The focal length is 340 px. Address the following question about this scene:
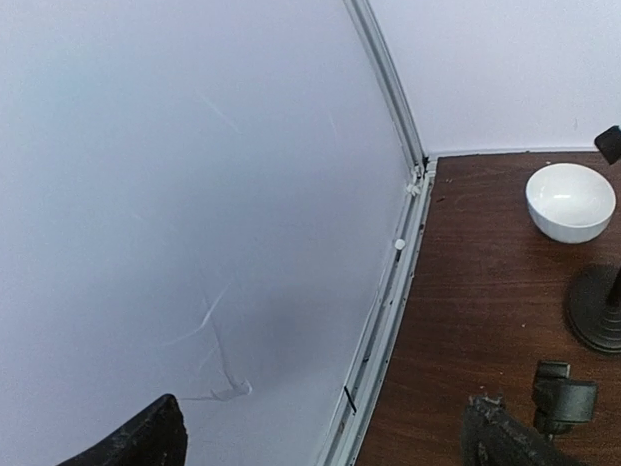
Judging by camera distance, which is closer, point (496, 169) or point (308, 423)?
point (308, 423)

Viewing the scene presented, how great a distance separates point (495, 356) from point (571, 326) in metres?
0.09

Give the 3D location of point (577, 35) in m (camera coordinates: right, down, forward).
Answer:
(0.391, -0.299, 0.330)

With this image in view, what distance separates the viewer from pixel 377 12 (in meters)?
0.45

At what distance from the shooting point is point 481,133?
21.18 inches

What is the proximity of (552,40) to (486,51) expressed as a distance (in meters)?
0.11

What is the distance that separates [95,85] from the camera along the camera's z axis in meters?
0.16

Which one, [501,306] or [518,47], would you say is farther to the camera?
[518,47]

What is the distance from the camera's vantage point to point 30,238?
0.14 m

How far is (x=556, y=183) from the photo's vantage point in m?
0.36

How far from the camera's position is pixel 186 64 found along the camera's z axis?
217mm

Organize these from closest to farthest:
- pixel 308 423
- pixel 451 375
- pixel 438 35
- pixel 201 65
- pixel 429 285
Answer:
pixel 201 65
pixel 451 375
pixel 308 423
pixel 429 285
pixel 438 35

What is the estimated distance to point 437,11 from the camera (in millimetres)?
414

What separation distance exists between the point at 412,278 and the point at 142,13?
418mm

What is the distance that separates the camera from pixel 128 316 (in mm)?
187

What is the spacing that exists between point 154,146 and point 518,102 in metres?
0.54

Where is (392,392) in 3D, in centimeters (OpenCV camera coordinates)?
(9.1, 17.8, 34.0)

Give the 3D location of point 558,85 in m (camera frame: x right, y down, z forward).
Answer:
(0.394, -0.241, 0.403)

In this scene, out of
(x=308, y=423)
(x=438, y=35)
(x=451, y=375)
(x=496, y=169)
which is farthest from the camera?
(x=496, y=169)

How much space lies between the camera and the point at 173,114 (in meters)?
0.21

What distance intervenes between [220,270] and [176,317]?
52mm

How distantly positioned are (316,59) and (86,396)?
0.39 meters

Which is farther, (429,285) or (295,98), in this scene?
(429,285)
